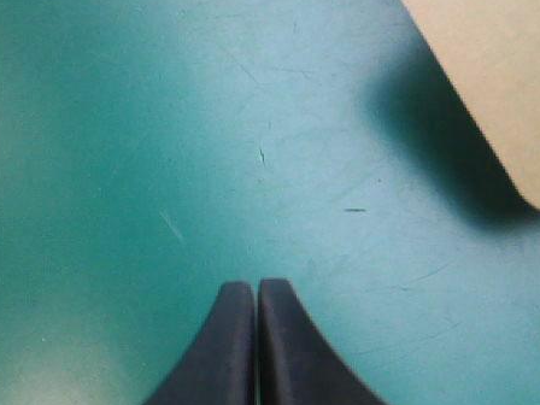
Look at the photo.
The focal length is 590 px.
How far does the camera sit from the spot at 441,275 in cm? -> 27.1
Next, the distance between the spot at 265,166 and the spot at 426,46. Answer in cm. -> 9.9
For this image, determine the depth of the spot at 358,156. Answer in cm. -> 28.4
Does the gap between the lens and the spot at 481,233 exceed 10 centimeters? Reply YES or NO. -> YES.
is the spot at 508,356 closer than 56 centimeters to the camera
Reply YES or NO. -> YES.
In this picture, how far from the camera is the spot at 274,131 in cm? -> 28.8
